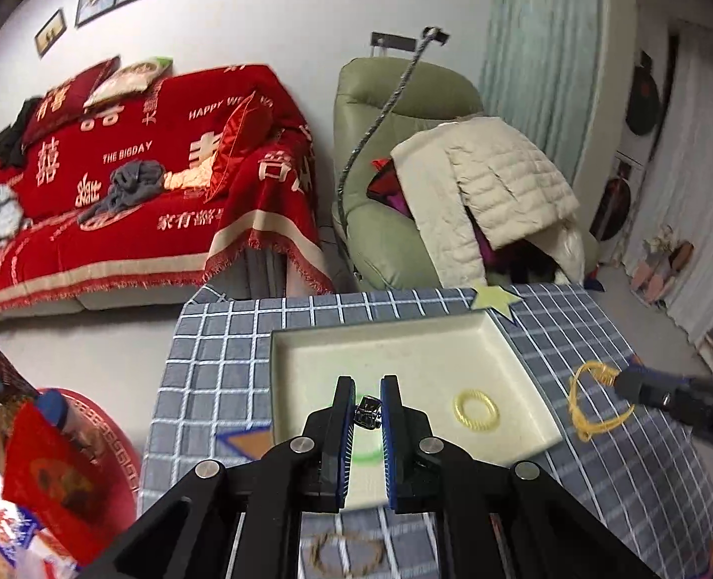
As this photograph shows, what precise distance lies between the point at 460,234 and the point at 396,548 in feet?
2.062

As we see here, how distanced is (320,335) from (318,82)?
149.8cm

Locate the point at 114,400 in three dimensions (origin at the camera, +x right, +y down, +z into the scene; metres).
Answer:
(-0.863, 0.375, 0.790)

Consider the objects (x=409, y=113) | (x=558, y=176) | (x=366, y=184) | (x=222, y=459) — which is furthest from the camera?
(x=409, y=113)

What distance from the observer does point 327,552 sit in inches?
7.37

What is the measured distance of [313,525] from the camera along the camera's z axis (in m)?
0.206

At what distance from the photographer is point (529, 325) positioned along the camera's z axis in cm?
43.0

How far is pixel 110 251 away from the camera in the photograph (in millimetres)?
803

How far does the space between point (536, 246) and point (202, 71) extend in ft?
5.151

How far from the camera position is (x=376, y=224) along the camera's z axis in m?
0.775

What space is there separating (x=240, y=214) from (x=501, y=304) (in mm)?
696

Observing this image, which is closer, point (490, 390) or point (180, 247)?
point (490, 390)

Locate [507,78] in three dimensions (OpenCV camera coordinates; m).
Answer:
(0.761, -1.111, 1.186)

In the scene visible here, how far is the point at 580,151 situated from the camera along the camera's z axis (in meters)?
0.995

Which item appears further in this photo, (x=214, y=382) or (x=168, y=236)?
(x=168, y=236)

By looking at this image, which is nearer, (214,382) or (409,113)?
(214,382)

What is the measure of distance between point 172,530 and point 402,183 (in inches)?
32.95

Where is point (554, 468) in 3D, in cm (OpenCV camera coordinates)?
(21.5, 19.3, 24.3)

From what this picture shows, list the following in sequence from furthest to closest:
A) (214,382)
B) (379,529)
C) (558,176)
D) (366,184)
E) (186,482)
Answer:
(366,184), (558,176), (214,382), (379,529), (186,482)

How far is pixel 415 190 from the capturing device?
2.497ft

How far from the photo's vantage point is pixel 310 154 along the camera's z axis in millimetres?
1386

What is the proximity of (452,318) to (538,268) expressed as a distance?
1.752 ft

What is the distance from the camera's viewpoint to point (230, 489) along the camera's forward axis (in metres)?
0.062
